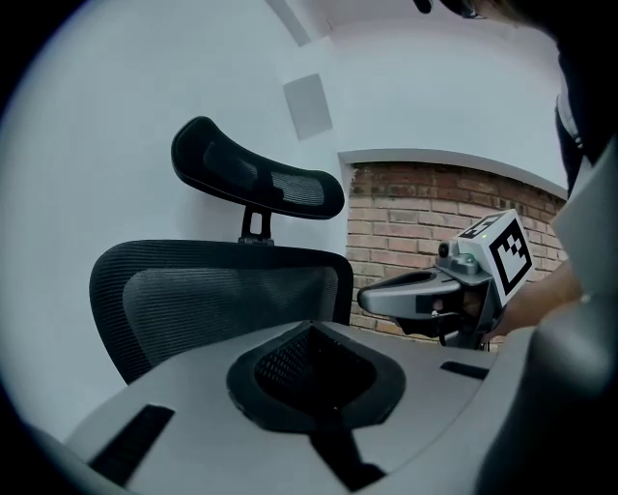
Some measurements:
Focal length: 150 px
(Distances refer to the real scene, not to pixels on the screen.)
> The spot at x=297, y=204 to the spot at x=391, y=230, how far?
Roughly 44.5cm
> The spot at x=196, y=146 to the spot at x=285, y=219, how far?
Roughly 33.6cm
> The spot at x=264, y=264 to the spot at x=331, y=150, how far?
Roughly 50.9cm
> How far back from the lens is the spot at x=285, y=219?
Roughly 47.6cm
